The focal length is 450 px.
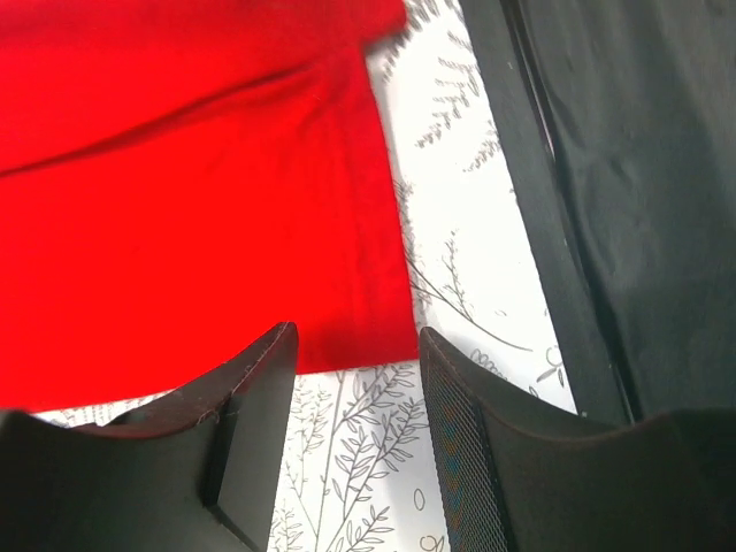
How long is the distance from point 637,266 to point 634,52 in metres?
0.073

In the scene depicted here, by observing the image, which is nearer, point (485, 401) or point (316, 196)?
point (485, 401)

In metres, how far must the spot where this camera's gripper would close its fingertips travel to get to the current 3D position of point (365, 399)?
0.036

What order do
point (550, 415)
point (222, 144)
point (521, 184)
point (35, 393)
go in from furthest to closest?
point (35, 393) → point (222, 144) → point (521, 184) → point (550, 415)

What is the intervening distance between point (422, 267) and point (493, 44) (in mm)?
84

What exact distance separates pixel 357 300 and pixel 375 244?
22 mm

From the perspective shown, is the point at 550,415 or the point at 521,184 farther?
the point at 521,184

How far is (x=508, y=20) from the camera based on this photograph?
0.526 feet

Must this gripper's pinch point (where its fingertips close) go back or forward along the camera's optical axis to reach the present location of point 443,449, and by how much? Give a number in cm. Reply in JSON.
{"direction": "back", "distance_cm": 4.4}

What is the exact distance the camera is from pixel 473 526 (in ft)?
0.257

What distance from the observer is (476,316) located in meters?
0.163

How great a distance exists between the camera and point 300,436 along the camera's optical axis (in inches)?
6.99

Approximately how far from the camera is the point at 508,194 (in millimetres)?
160

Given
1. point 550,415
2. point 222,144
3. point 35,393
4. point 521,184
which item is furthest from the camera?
point 35,393

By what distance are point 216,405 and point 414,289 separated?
0.330 ft

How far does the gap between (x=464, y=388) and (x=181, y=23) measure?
18.6 cm

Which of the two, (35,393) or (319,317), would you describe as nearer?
(319,317)

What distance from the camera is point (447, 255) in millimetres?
165

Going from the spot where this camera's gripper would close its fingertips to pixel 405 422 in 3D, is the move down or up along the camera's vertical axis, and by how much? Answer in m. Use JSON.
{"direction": "down", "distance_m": 0.035}

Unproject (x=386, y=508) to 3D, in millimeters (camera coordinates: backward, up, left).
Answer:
(-170, -87, -11)

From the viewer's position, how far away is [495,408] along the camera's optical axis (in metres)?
0.079

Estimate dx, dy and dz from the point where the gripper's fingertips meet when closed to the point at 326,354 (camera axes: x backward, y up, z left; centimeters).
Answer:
(-2.3, -1.0, 1.1)

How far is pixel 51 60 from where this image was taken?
0.652 ft

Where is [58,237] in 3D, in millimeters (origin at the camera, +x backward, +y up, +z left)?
(-199, 19, 134)

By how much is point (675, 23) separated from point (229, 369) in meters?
0.177

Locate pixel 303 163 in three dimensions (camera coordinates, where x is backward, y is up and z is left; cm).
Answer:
(-17.3, 4.5, 2.1)

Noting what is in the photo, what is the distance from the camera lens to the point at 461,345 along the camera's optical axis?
6.45 inches
